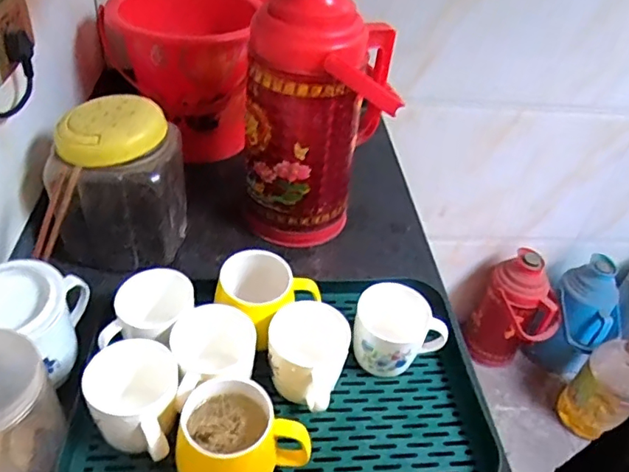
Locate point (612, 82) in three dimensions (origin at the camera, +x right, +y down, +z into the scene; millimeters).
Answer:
(676, -349, 1197)

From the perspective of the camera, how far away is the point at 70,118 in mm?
636

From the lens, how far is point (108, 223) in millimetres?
668

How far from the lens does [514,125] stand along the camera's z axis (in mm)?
1221

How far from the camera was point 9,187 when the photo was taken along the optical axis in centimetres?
63.1

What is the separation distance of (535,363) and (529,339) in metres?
0.199

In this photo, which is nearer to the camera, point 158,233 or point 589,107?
point 158,233

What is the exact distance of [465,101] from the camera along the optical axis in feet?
3.805

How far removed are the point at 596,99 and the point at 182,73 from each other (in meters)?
0.921

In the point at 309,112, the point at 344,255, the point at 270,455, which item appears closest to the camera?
the point at 270,455

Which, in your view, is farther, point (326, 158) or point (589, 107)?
point (589, 107)

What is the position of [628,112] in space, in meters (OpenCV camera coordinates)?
(0.718, -0.282, 1.207)

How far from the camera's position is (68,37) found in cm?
79.6

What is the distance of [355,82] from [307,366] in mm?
333

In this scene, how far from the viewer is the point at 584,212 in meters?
1.420

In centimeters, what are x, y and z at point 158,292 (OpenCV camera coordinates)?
(-18.2, 6.6, 61.8)

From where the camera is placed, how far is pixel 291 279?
0.602 meters

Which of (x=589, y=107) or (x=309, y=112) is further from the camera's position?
(x=589, y=107)

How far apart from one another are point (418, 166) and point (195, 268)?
29.04 inches

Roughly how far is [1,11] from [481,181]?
43.07 inches

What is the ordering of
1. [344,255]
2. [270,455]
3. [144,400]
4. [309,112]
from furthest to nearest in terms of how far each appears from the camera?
[344,255]
[309,112]
[144,400]
[270,455]

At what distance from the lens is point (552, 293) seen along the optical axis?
4.752ft
